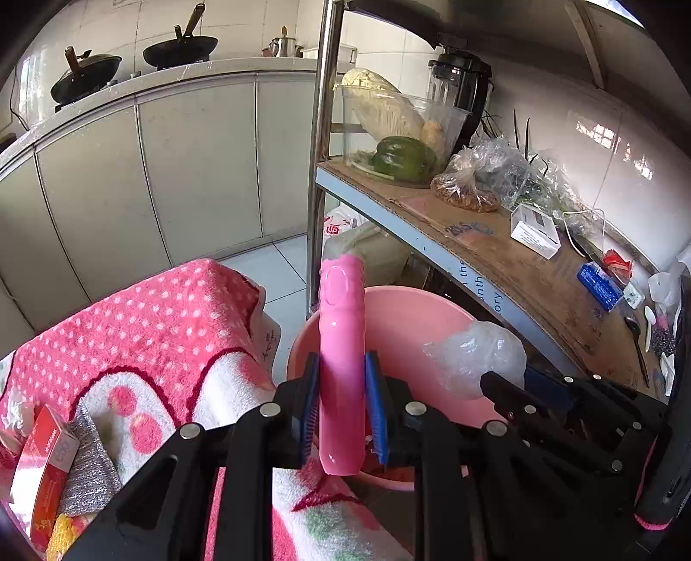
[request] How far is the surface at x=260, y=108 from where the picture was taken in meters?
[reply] Roughly 0.703 metres from the viewpoint.
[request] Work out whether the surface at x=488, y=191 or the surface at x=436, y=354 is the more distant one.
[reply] The surface at x=488, y=191 is further.
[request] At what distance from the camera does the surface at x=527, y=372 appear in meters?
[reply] I'd estimate 0.142 metres.
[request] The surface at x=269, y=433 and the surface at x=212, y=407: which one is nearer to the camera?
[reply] The surface at x=269, y=433 is nearer.
